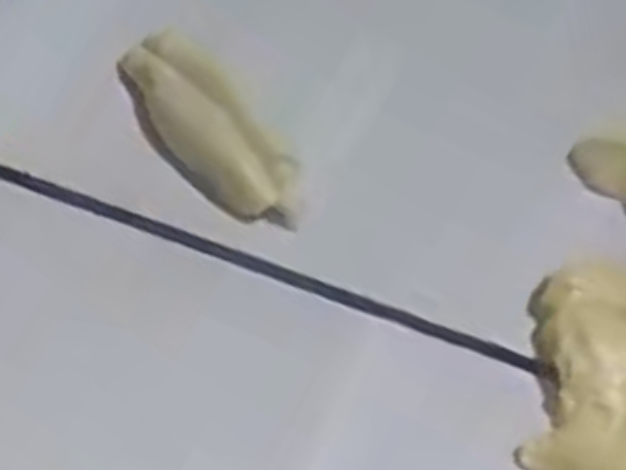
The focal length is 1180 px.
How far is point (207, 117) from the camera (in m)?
0.474
